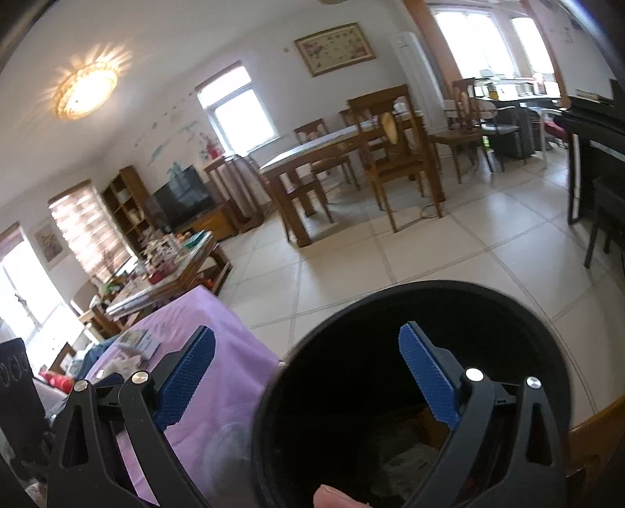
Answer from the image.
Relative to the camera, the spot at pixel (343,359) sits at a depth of 25cm.
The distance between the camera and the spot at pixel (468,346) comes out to 19cm.
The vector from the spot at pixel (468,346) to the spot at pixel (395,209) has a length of 189cm.
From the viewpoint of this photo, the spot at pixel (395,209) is 192cm away.
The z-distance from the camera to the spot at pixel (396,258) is 140cm.
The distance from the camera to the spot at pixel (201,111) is 276cm.
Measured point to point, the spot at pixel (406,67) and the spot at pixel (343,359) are 330cm apart.
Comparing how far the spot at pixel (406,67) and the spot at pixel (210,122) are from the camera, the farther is the spot at pixel (210,122).
